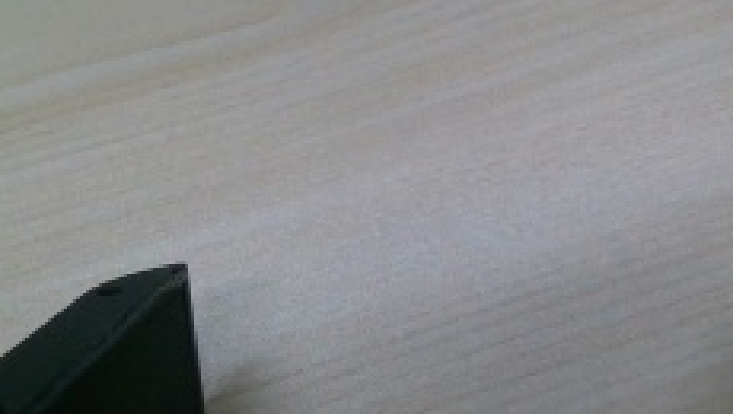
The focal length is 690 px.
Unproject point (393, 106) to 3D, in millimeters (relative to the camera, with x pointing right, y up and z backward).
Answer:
(5, 18, -130)

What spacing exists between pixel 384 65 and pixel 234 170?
3.5cm

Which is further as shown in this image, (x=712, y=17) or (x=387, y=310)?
(x=712, y=17)

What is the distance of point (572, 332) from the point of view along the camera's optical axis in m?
0.105

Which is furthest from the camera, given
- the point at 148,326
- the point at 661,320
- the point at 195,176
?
the point at 195,176

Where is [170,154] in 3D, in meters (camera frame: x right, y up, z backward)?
(-0.034, 0.009, -0.130)

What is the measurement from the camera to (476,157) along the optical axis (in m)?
0.123

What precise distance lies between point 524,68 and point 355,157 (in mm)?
37

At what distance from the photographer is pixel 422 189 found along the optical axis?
0.121m

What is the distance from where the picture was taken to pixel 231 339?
0.111 meters

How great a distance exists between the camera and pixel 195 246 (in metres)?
0.120

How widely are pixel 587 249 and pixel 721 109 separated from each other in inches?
1.56

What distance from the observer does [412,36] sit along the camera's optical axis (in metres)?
0.138

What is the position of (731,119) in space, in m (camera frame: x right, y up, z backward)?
(0.067, 0.016, -0.121)

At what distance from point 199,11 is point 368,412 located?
9.0 centimetres

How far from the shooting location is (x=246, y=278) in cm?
11.6

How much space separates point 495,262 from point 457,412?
25 mm

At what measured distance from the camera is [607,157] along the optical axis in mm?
120

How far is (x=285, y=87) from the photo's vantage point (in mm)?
135

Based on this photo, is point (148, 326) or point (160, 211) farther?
point (160, 211)

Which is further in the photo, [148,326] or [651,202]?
[651,202]

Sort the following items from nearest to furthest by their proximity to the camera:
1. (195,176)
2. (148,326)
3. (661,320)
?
(148,326) → (661,320) → (195,176)
